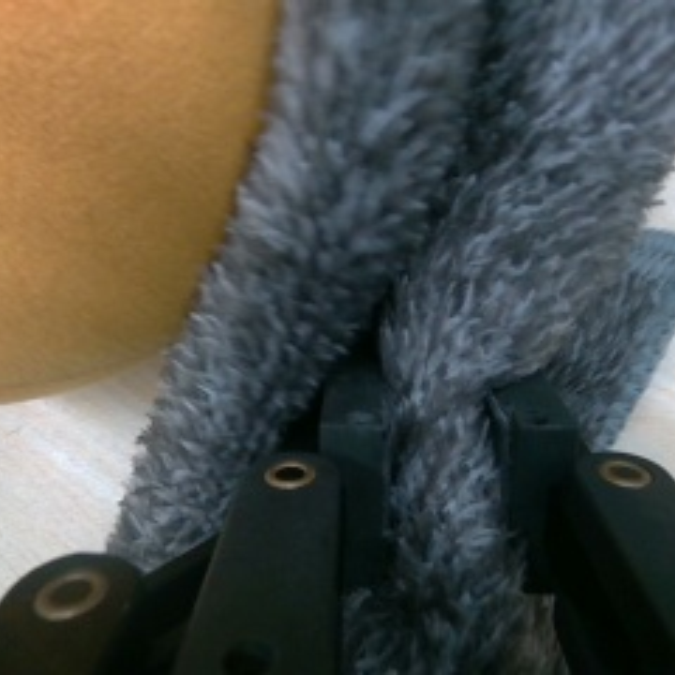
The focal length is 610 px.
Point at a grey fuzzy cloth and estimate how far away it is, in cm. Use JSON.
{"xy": [468, 147], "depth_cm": 8.0}
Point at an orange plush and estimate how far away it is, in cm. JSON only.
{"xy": [18, 133], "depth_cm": 7.5}
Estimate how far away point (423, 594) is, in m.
0.08
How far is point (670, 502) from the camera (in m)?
0.07
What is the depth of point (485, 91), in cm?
7.8
